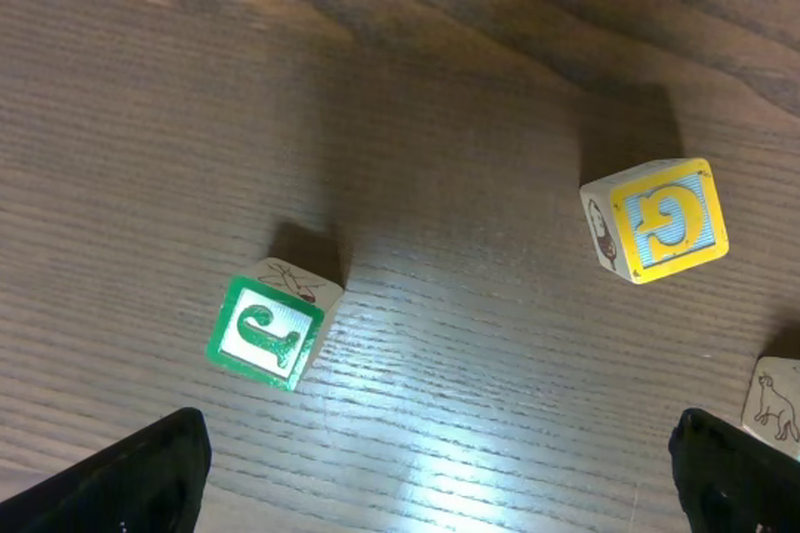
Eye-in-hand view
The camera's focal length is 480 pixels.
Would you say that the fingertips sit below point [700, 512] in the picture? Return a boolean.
False.

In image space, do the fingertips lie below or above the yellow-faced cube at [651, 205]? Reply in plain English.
In the image, the fingertips are below the yellow-faced cube at [651, 205].

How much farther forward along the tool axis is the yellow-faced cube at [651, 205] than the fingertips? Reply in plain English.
Around 0.061 metres forward.

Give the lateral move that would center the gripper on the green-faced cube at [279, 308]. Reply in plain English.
About 0.046 metres to the left, I think.

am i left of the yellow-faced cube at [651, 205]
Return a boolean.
True

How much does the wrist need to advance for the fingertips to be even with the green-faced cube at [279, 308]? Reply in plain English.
0.053 metres from the fingertips.

